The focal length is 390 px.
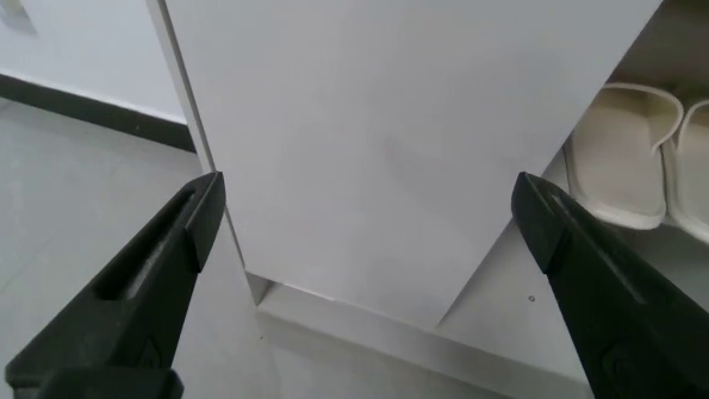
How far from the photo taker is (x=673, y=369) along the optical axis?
0.215ft

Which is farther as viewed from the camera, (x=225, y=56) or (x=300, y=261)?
(x=300, y=261)

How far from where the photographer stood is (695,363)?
2.57 inches

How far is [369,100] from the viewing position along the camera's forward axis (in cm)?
26.3

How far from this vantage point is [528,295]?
0.54 m

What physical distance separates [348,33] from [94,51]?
701mm

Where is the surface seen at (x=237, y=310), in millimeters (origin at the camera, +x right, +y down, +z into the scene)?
(-200, 188, 650)

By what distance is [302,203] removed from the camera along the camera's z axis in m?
0.37

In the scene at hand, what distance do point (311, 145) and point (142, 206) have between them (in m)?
0.58

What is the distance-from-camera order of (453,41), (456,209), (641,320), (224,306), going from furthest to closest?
(224,306) > (456,209) > (453,41) > (641,320)

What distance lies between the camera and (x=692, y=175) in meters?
0.36

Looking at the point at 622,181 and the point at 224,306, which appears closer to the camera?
the point at 622,181

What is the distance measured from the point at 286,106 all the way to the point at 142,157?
25.91 inches

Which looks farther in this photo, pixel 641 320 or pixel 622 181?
pixel 622 181

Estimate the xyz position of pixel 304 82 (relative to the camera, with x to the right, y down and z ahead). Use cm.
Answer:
(-3.5, -8.1, 26.7)

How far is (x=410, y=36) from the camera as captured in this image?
8.79 inches

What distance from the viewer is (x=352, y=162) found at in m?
0.31

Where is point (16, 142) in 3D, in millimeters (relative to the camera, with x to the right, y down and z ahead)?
(-738, -125, 814)

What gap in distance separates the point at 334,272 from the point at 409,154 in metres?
0.22

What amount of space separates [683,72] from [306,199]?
0.46 m

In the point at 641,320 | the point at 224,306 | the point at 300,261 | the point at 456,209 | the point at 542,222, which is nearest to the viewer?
the point at 641,320

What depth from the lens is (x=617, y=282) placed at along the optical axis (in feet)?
0.27

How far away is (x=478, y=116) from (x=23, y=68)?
0.99m
